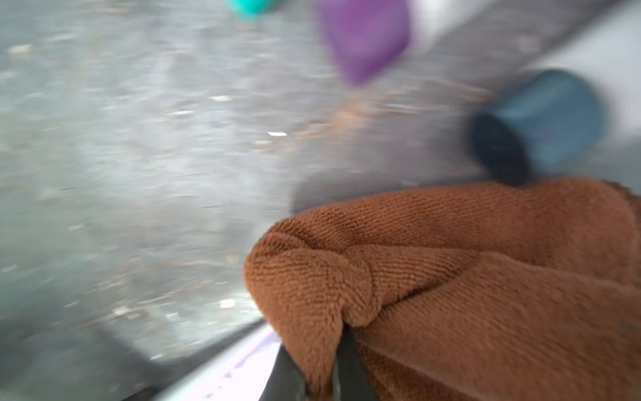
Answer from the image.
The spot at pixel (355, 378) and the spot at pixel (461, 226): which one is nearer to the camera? The spot at pixel (355, 378)
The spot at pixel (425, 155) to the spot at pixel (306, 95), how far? 2.1 inches
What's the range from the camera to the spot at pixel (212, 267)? 4.4 inches
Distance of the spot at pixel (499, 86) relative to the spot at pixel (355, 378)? 4.1 inches
